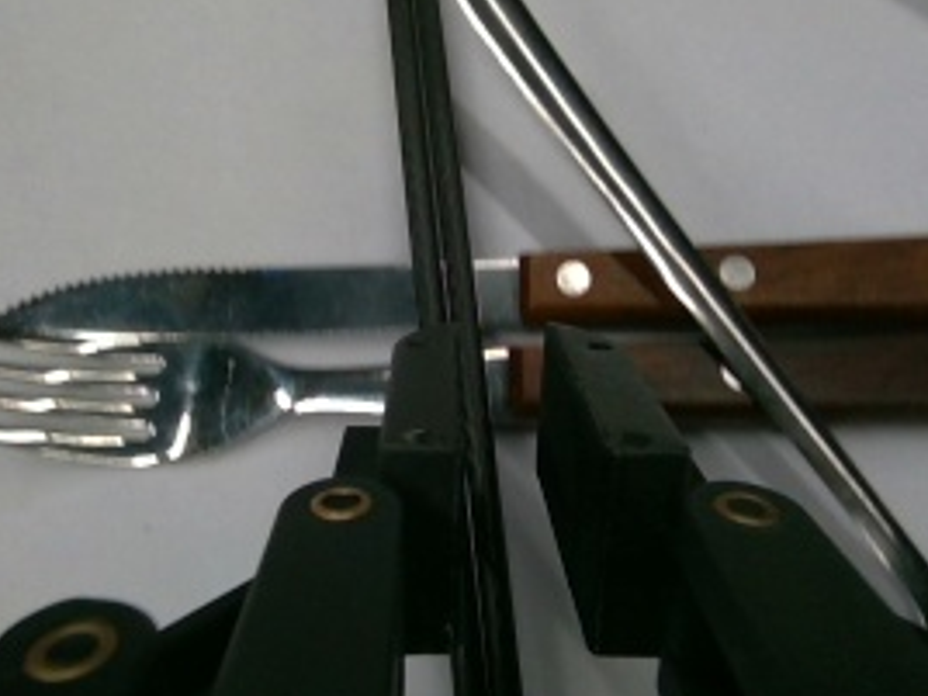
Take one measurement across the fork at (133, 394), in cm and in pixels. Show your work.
True size ~ 2.3 cm
Opposite edges: (127, 464), (138, 343)
Apparent size = sqrt((138 - 127)**2 + (464 - 343)**2) = 121 px
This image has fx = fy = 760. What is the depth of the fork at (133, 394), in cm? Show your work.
Depth = focal length * true size / apparent size = 760 * 2.3 / 121 = 14.4 cm
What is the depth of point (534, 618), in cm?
11.6
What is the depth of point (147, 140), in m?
0.17
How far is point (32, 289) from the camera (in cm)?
15.3
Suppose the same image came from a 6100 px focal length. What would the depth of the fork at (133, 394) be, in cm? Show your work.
Depth = focal length * true size / apparent size = 6100 * 2.3 / 121 = 116.0 cm
